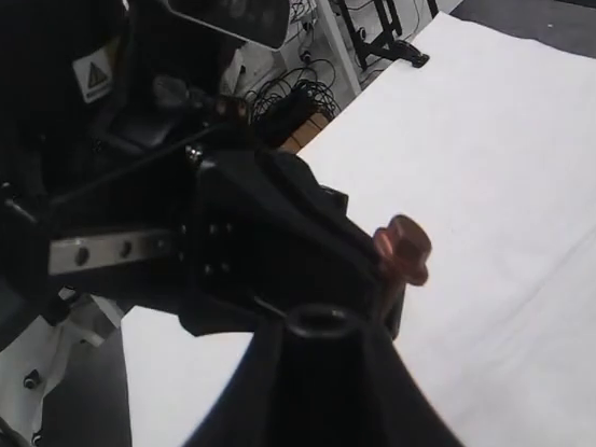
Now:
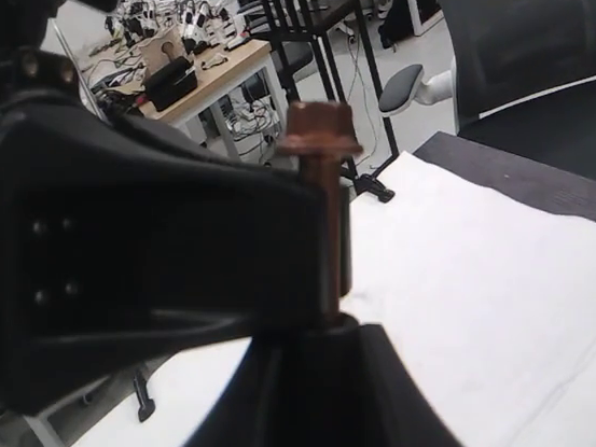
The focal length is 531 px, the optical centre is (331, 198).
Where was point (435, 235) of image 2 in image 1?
[471, 95]
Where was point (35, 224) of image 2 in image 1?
moved
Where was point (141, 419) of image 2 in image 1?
hidden
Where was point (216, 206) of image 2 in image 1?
moved
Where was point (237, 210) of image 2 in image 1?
moved
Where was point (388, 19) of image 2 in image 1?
out of view
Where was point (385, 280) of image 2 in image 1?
[419, 145]
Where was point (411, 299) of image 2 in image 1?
[445, 161]
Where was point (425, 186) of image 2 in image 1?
[461, 46]
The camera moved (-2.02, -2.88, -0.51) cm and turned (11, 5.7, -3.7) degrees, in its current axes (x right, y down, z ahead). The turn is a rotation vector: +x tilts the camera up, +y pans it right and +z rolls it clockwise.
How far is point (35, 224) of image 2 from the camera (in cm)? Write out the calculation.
Match in image 1: it moved, so can't triangulate
Depth by eye ≈ 10.5 cm
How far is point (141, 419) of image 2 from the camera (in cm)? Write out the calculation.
Match in image 1: hidden, so can't triangulate
Depth by eye ≈ 51.5 cm
